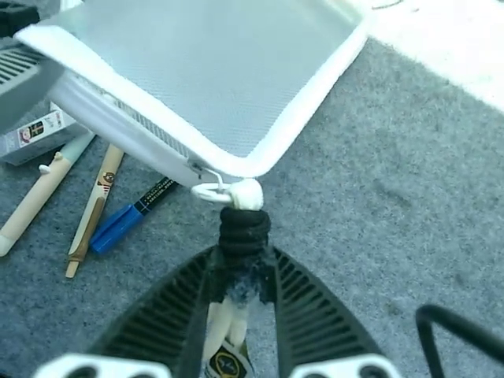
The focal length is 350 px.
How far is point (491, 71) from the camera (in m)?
0.297
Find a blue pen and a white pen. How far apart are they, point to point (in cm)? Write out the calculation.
Blue pen: at (130, 216), depth: about 24.5 cm
White pen: at (53, 173), depth: about 24.3 cm
Offset in the image plane: about 5.9 cm
Depth offset = 24.5 - 24.3 = 0.2 cm
Straight-line distance = sqrt(offset in the image plane^2 + depth offset^2) = sqrt(5.9^2 + 0.2^2) = 5.9 cm
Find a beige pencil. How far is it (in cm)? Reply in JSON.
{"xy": [113, 157], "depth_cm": 25.1}
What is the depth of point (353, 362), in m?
0.075
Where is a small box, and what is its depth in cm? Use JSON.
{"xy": [48, 133], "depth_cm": 23.3}
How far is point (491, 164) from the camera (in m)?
0.287
